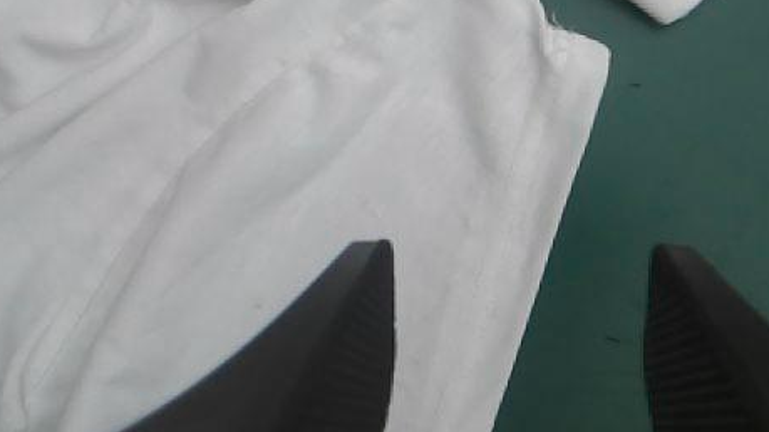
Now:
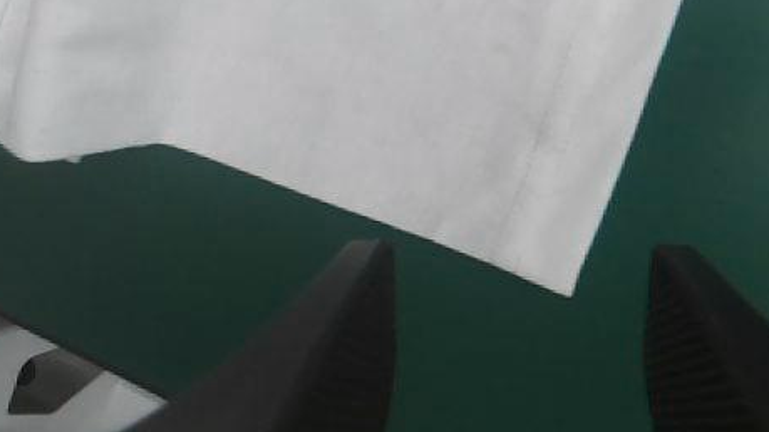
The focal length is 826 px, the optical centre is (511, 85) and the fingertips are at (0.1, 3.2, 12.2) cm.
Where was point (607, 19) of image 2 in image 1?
[471, 365]
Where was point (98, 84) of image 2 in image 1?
[121, 409]
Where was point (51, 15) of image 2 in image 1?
[102, 361]
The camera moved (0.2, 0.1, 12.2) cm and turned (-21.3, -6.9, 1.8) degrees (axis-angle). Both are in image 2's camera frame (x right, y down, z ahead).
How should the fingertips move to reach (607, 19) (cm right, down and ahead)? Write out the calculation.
Same point in image 1: (471, 365)
Lens distortion: small
Corrected for the turn = (471, 365) rotated by (21.3, 6.9, -1.8) degrees = (575, 47)
Parallax in x = 575 - 607 = -32 px
Pixels from centre = 575 - 511 = 64 px
Depth = (focal length × move right - pixels from centre × move ahead) / parallax = (826 × 0.2 - 64 × 12.2) / (-32) = (165.2 - 780.8) / (-32) = -615.6 / (-32) = 19.2 cm
Right of the camera = (x - centre x) × depth / focal length = (607 - 511) × 19.2 / 826 = 2.2 cm
Down from the camera = (y - centre y) × depth / focal length = (19 - 85) × 19.2 / 826 = -1.5 cm
Offset = (right, down, depth) - fingertips = (2.2, -1.5, 19.2) - (0.1, 3.2, 12.2) = (2.1, -4.7, 7.0) cm
Would the fingertips close on that exact spot? no
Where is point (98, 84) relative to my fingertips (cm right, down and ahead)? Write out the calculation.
Same point in image 1: (121, 409)
Lens distortion: small
Corrected for the turn = (121, 409) rotated by (21.3, 6.9, -1.8) degrees = (264, 89)
Parallax in x = 264 - 98 = 166 px
Pixels from centre = 264 - 511 = -247 px
Depth = (focal length × move right - pixels from centre × move ahead) / parallax = (826 × 0.2 - (-247) × 12.2) / 166 = (165.2 - (-3013.4)) / 166 = 3178.6 / 166 = 19.1 cm
Right of the camera = (x - centre x) × depth / focal length = (98 - 511) × 19.1 / 826 = -9.6 cm
Down from the camera = (y - centre y) × depth / focal length = (84 - 85) × 19.1 / 826 = 0.0 cm
Offset = (right, down, depth) - fingertips = (-9.6, 0.0, 19.1) - (0.1, 3.2, 12.2) = (-9.7, -3.2, 6.9) cm
Would the fingertips close on that exact spot? no
